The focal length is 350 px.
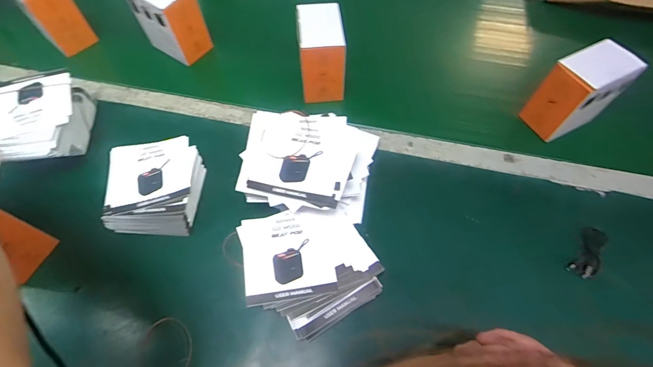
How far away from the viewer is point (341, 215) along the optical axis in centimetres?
43.2

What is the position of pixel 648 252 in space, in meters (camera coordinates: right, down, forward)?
(0.406, 0.087, 0.438)

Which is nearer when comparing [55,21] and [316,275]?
[316,275]

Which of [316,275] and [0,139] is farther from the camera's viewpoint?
[0,139]

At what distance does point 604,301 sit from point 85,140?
0.738 m

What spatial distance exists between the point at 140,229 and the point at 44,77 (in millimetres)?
263

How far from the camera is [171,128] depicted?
0.549m

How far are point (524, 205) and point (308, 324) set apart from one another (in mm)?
326

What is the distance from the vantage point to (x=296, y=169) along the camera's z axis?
1.352 ft

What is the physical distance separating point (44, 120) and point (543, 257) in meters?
0.674

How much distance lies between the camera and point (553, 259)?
0.443 metres

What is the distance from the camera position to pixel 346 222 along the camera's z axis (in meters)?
0.428

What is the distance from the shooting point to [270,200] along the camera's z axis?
403 mm

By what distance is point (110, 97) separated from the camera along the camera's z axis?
57.8 cm

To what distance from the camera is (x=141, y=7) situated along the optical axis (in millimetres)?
555

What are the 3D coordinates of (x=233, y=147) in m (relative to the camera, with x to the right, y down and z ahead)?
(-0.138, -0.053, 0.518)

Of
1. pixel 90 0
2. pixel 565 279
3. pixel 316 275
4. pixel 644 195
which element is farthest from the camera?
pixel 90 0

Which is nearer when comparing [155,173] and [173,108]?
[155,173]

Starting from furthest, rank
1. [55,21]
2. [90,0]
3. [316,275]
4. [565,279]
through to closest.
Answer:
[90,0] > [55,21] > [565,279] > [316,275]

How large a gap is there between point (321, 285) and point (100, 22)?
101.8 centimetres

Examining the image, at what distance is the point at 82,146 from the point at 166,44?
21.9 centimetres

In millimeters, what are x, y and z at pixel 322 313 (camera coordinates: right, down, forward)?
(-4, 142, 379)

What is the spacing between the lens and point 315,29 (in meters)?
0.503
